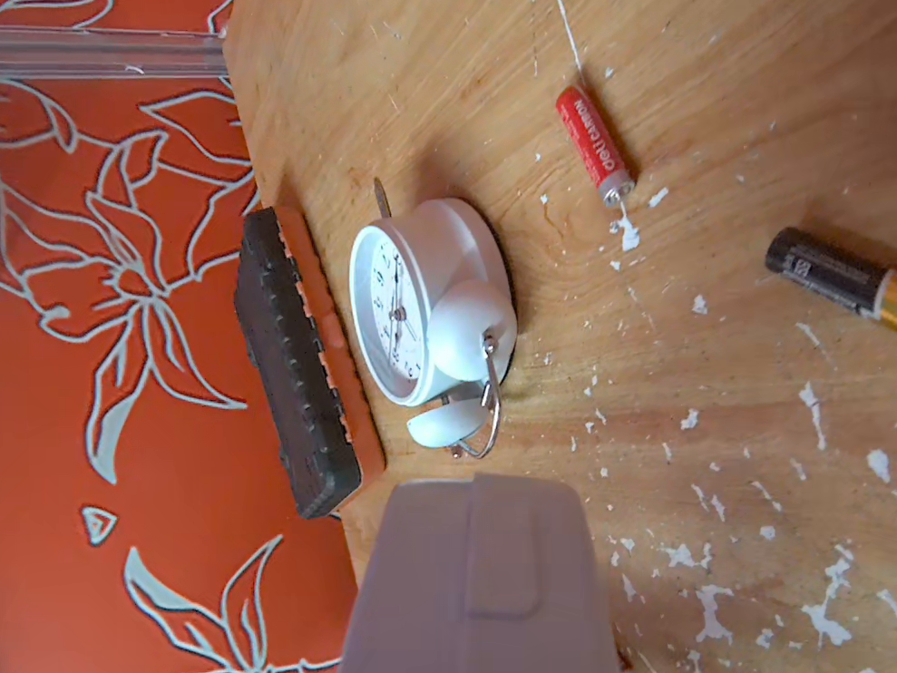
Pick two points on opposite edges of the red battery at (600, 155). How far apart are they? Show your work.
Real span: about 5.0 cm
Edges: (566, 88), (622, 199)
Apparent span = sqrt((622 - 566)^2 + (199 - 88)^2) = 124 px
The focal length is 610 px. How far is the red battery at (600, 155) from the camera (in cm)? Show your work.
Distance from the camera = focal length * real span / apparent span = 610 * 5.0 / 124 = 24.6 cm
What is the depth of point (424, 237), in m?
0.328
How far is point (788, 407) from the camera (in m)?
0.213
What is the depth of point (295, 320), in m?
0.561
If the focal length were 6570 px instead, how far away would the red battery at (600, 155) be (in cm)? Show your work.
Distance from the camera = focal length * real span / apparent span = 6570 * 5.0 / 124 = 264.9 cm
